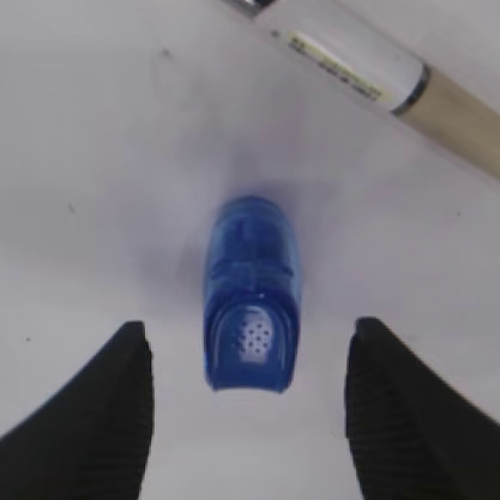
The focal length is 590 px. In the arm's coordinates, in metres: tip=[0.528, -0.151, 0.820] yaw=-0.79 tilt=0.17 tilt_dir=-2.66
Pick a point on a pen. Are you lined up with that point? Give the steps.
Pen: pixel (371, 67)
Where the gripper would land: (245, 337)
Error right in the image ≈ 0.024 m
Error up in the image ≈ 0.048 m
Image right, in the arm's axes = (cos(yaw), sin(yaw)) = (cos(-0.79), sin(-0.79)) = (0.704, -0.710)
Image up, in the arm's axes = (-sin(yaw), cos(yaw)) = (0.710, 0.704)
Move = error right × image right + error up × image up = 0.024 × (0.704, -0.710) + 0.048 × (0.710, 0.704) = (0.051, 0.017) m
New position = tip + move = (0.528, -0.151) + (0.051, 0.017) = (0.579, -0.134) m
Length of the move = √(0.051² + 0.017²) = 0.054 m
Lined up (within 0.02 m)? 0.054 ≥ 0.02, so no
